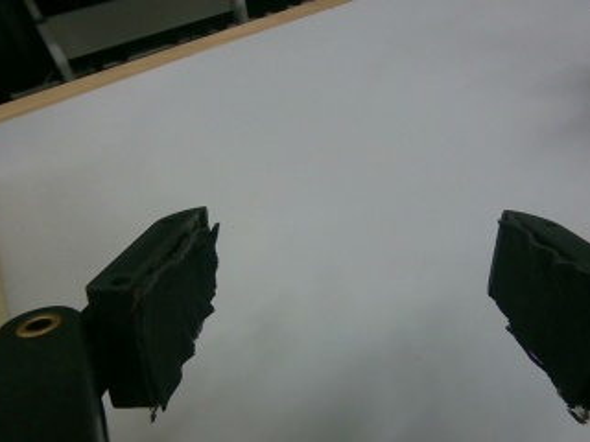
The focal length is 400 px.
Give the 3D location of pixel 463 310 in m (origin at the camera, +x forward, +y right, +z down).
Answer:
(0.182, 0.079, 0.042)

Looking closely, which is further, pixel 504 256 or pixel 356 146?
pixel 356 146

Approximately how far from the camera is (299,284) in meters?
0.204

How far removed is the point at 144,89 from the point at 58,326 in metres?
0.372

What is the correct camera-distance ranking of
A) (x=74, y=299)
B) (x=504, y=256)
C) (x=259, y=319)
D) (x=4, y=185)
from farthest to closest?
(x=4, y=185), (x=74, y=299), (x=259, y=319), (x=504, y=256)

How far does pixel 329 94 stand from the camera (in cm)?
34.7

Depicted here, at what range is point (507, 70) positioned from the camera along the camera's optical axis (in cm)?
34.6

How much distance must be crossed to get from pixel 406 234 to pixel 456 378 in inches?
3.25

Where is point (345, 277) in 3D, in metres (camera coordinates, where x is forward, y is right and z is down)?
(0.204, 0.026, 0.029)

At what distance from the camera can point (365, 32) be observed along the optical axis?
0.446m

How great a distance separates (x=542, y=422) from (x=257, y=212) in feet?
0.572

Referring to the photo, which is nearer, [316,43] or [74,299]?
[74,299]

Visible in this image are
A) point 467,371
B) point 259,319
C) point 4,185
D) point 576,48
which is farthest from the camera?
point 576,48

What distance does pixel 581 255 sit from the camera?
0.237ft

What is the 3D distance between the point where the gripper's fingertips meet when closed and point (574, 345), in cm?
5.7

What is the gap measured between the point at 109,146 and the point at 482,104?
0.975 feet

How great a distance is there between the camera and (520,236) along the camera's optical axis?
0.279 feet

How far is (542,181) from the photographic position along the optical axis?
23.9 centimetres

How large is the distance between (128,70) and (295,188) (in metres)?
0.295

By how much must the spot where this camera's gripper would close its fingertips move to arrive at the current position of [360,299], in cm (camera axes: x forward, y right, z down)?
(8.1, 1.6, 3.2)

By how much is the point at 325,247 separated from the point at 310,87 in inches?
7.67

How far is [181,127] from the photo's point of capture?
0.330 metres

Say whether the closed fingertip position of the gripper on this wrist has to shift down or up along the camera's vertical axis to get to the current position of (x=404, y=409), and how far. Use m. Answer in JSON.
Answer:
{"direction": "down", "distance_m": 0.068}

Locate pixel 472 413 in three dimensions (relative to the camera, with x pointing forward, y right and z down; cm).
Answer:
(15.0, 6.9, 7.4)

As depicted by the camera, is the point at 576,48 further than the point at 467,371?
Yes

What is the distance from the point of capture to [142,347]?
0.069 meters

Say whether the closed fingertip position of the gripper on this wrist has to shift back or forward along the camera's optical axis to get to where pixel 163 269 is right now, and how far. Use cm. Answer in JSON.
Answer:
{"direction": "back", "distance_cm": 3.7}
